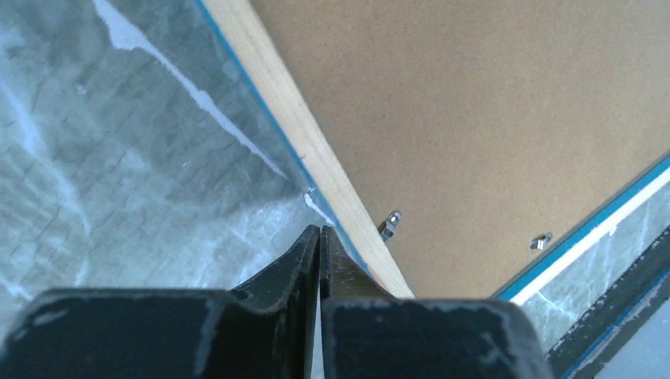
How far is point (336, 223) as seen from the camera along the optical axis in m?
0.184

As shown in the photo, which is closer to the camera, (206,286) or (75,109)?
(75,109)

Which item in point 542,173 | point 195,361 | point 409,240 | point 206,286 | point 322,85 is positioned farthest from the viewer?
point 542,173

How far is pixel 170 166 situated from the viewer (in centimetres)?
14.3

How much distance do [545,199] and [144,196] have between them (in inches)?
9.60

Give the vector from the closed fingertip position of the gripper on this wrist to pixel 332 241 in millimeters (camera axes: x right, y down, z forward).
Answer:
(5, 0, -29)

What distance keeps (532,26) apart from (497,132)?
0.057 metres

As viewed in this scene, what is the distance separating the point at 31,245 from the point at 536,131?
0.261 meters

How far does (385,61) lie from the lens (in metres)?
0.155

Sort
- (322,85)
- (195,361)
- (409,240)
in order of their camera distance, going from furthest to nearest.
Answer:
(409,240)
(322,85)
(195,361)

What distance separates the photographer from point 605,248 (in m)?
0.311

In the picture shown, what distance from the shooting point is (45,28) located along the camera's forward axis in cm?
11.3

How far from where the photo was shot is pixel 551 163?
8.80 inches

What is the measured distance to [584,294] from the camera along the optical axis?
32.5cm

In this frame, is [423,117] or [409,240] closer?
[423,117]

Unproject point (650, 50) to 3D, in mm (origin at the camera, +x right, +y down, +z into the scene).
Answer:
(207, -93, 221)

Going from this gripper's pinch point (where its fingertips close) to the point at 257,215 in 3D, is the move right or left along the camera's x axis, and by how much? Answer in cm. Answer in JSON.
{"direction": "left", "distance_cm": 3.1}

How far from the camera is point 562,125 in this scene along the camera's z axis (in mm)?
214

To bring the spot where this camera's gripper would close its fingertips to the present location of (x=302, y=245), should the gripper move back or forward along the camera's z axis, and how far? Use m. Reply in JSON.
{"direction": "back", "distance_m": 0.034}

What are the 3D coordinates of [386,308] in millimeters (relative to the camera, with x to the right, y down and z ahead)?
(5, 11, 33)

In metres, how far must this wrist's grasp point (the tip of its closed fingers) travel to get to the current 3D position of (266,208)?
0.034

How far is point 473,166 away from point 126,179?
0.177 m

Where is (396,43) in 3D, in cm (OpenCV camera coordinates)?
(2.8, -6.7, 15.4)

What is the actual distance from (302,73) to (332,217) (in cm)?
7.6

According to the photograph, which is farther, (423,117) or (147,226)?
(423,117)

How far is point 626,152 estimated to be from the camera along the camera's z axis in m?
0.251

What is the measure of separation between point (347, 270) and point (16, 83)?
0.128 meters
